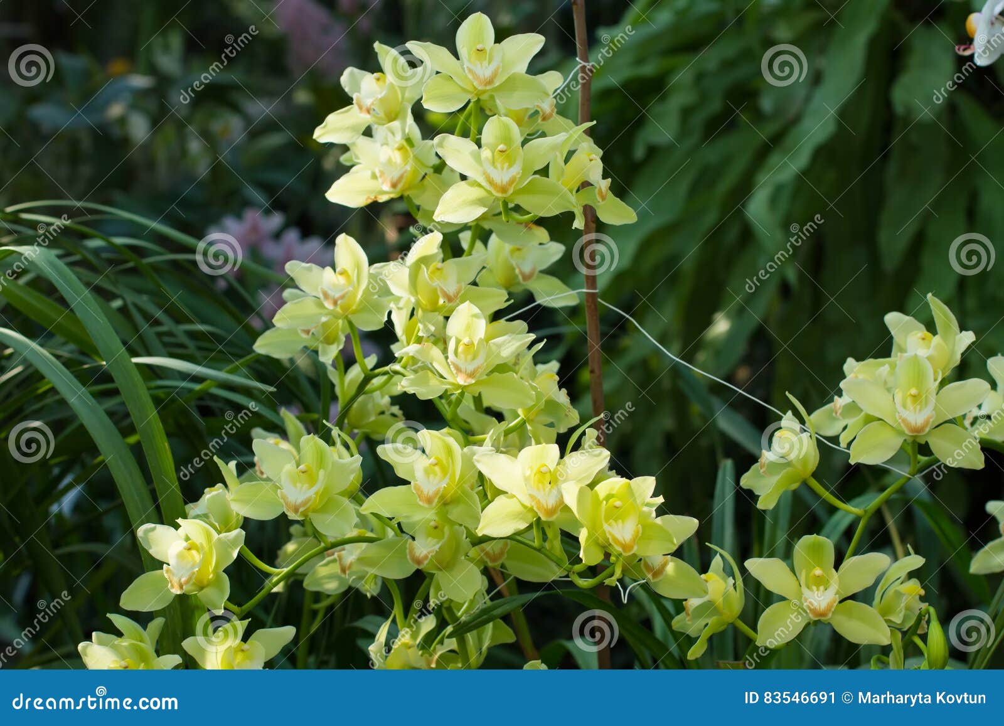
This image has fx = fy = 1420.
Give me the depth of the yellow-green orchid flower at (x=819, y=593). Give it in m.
0.734
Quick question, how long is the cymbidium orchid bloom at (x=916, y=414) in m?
0.074
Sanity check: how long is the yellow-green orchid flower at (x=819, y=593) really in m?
0.072
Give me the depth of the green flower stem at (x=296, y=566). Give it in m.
0.715
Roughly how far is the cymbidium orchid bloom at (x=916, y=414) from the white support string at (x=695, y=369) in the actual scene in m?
0.205
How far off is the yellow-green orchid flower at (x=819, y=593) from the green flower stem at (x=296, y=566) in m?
0.269
